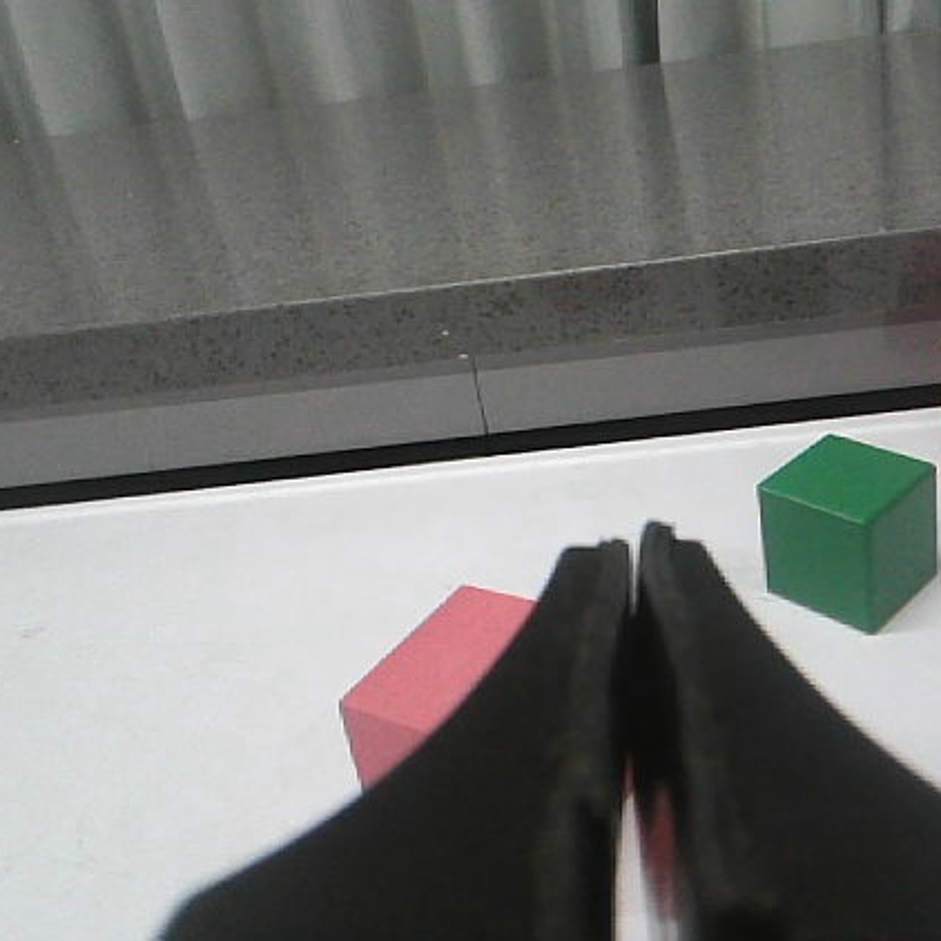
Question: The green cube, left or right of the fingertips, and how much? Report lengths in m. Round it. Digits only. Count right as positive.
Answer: 0.08

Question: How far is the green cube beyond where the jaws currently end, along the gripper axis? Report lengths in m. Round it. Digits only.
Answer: 0.24

